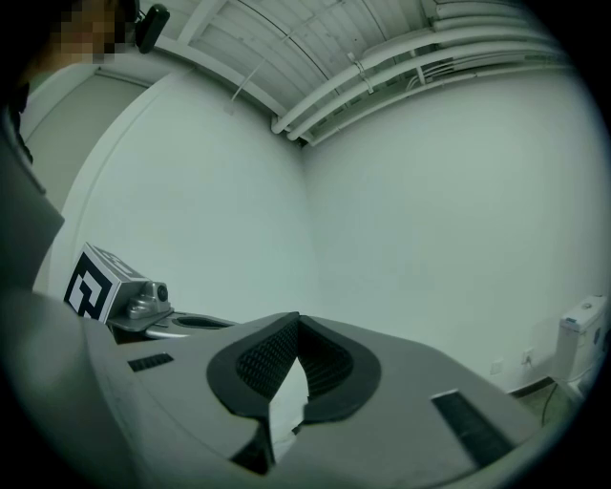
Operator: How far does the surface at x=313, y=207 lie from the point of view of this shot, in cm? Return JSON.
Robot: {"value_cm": 131.2}
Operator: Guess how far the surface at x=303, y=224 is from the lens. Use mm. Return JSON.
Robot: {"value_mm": 1194}
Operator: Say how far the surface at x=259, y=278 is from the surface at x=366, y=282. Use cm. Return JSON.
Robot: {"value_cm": 69.7}
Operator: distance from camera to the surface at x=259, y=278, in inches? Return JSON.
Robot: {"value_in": 29.9}
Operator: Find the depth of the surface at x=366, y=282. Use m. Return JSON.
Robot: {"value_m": 0.927}
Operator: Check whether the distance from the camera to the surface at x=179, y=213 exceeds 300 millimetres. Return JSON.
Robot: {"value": true}
